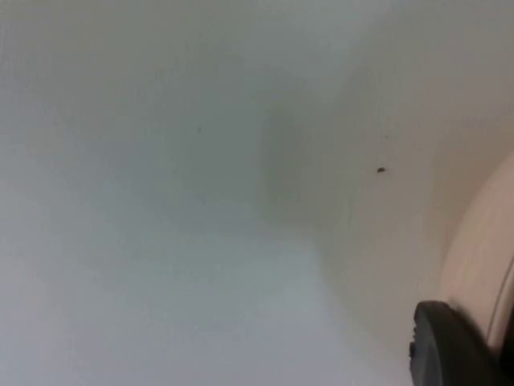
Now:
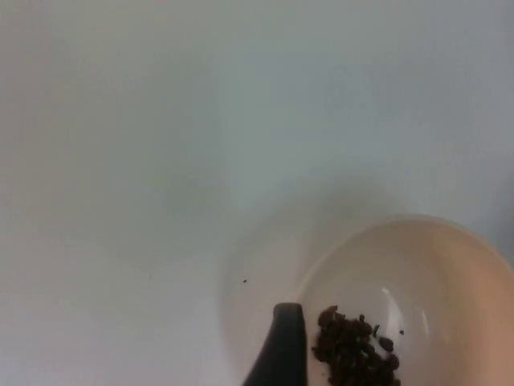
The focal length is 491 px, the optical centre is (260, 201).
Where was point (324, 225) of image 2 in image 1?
out of view
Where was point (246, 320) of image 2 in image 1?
[366, 245]
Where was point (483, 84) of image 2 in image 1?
out of view
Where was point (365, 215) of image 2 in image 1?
out of view
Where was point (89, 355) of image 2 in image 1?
[76, 270]
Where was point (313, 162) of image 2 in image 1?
out of view
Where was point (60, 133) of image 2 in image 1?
out of view
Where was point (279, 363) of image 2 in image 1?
on the gripper
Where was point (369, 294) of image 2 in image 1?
out of view
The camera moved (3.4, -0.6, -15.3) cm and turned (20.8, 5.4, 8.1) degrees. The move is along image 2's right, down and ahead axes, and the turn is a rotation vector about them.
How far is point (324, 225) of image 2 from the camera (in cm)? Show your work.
Match in image 1: out of view, so can't triangulate
Depth by eye ≈ 31.9 cm
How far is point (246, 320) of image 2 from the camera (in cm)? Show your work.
Match in image 1: (366, 245)
Lens distortion: small
Corrected for the turn = (366, 245) rotated by (-20.8, -5.4, -8.1) degrees = (345, 422)
Parallax in y = 422 - 320 = 102 px
Pixels from centre = 422 - 201 = 221 px
Depth = (focal length * move down - pixels from centre * move ahead) / parallax = (491 * (-0.6) - 221 * (-15.3)) / 102 = (-294.6 - (-3381.3)) / 102 = 3086.7 / 102 = 30.3 cm
